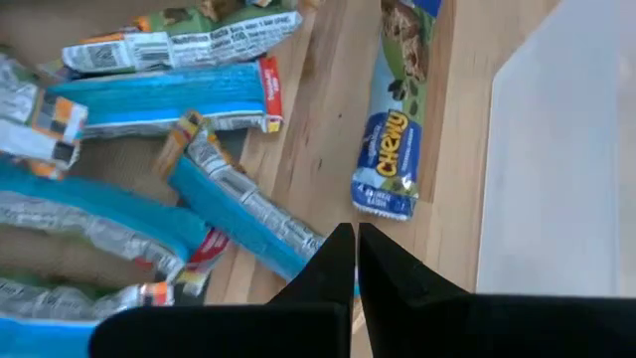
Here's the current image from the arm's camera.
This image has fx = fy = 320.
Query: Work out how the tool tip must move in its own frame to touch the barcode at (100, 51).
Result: 113mm to the left, 60mm up, 63mm forward
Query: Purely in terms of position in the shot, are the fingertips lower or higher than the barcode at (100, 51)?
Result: Lower
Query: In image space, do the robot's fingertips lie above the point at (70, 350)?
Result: Yes
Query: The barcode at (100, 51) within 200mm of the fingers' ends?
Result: Yes
